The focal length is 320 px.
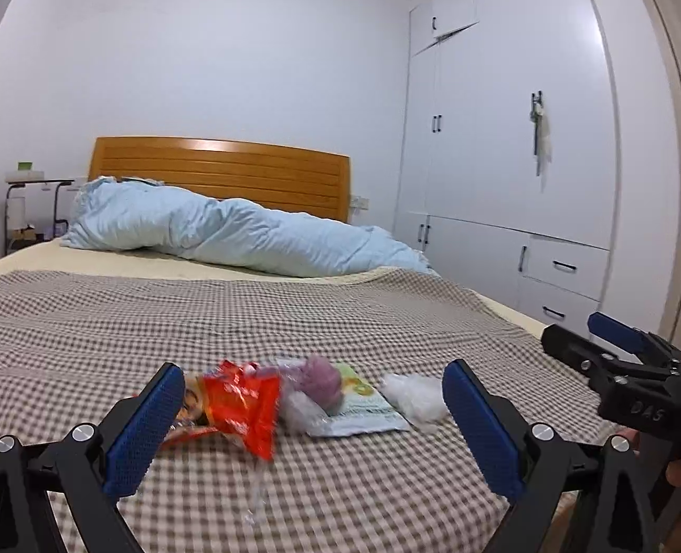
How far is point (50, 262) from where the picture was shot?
0.740m

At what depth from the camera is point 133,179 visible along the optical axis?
1.613 m

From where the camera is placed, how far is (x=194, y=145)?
1.789 m

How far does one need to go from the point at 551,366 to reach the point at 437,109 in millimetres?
1951

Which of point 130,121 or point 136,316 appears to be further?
point 130,121

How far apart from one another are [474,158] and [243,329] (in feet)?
5.426

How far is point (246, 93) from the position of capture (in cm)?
187.5

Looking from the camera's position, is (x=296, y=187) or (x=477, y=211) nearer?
(x=477, y=211)

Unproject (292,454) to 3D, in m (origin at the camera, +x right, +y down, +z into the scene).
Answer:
(-0.043, 0.170, 0.272)

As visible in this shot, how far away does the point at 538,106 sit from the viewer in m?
1.147

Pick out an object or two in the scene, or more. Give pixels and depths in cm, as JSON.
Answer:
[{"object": "purple wad", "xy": [322, 379], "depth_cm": 34.7}, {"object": "red snack bag", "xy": [238, 405], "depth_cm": 26.2}, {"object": "wooden headboard", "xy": [222, 169], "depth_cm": 188.5}, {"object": "flat white-green packet", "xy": [359, 408], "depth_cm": 36.7}, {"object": "white plastic ball", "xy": [414, 394], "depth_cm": 38.0}, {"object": "light blue duvet", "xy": [233, 237], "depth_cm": 99.8}]

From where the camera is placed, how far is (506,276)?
1.478m

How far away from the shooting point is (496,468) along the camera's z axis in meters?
0.070

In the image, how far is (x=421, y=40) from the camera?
204.0 cm

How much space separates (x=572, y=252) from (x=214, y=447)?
1.423m

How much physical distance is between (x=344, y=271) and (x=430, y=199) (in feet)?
4.198

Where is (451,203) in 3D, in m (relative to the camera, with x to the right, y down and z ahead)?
(0.690, -0.448, 1.878)
